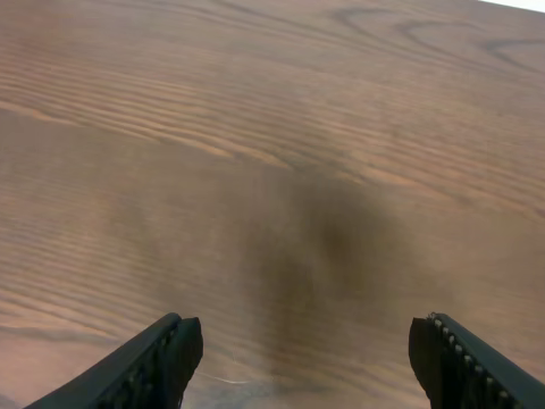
Operator: i need the depth for point x=240, y=120
[millimetres] Answer in JSON.
Robot: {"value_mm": 392}
Operator: Which one is more distant from the lens: point x=403, y=64 or point x=526, y=181? Answer in JSON.
Robot: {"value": "point x=403, y=64"}
Operator: Tell me the distance from the viewpoint to point x=538, y=176. [millimetres] Answer in JSON.
Robot: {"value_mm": 355}
Operator: Where along the depth axis is point x=8, y=180, counting from the camera in millimetres? Answer in JSON.
Robot: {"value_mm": 360}
Operator: So how far away from us is point x=64, y=374 in this picture in millimetres? Answer in JSON.
Robot: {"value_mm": 281}
Operator: Along the viewing direction, how far away is point x=462, y=238 in millimetres? Answer in JSON.
Robot: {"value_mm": 324}
